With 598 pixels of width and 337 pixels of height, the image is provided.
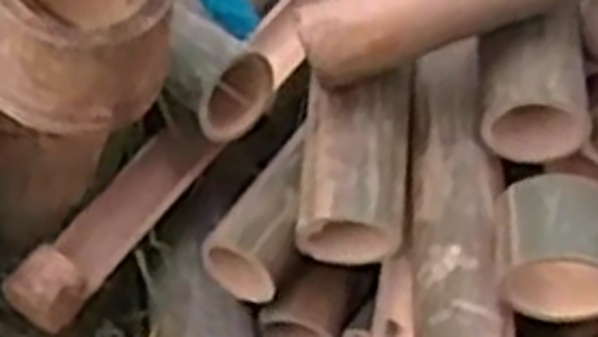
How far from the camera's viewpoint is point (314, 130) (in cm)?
85.4

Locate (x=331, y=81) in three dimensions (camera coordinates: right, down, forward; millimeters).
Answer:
(20, -54, 834)

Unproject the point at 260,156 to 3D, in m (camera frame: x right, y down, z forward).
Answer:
(-0.029, -0.009, 1.000)

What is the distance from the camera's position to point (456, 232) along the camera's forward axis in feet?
2.689

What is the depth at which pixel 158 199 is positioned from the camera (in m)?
0.889

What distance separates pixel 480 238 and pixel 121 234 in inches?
9.57

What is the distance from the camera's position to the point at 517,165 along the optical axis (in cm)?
86.9

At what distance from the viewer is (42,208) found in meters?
0.849

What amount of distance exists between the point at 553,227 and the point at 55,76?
0.310 m

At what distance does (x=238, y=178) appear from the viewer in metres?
0.998

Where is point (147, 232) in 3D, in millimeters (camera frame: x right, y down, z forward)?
(-101, 43, 898)

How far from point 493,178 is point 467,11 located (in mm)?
107

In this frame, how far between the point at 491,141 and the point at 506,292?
11.1cm

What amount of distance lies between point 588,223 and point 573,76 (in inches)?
4.13

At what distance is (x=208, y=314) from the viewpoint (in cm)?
87.1

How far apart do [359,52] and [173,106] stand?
125 millimetres

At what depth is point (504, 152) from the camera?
86.0 centimetres

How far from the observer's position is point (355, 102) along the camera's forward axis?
85.4 cm
